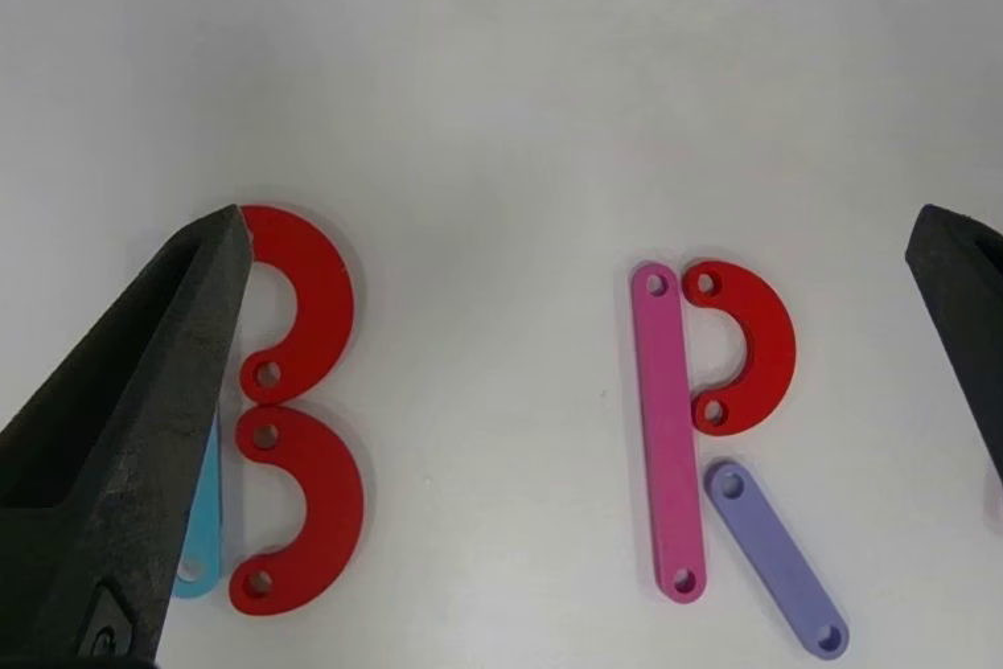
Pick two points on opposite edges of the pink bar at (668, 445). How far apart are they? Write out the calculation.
True span ≈ 13.2 cm
Endpoints: (653, 261), (682, 601)
Span in the image = √((682 − 653)² + (601 − 261)²) = 341 px
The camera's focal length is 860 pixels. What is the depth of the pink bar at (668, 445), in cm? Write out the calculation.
Depth = focal length × true span / span in the image = 860 × 13.2 / 341 = 33.3 cm
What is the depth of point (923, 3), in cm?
38.1
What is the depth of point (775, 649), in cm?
33.3
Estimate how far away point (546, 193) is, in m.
0.339
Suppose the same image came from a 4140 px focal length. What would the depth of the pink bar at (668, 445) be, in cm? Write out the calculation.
Depth = focal length × true span / span in the image = 4140 × 13.2 / 341 = 160.3 cm
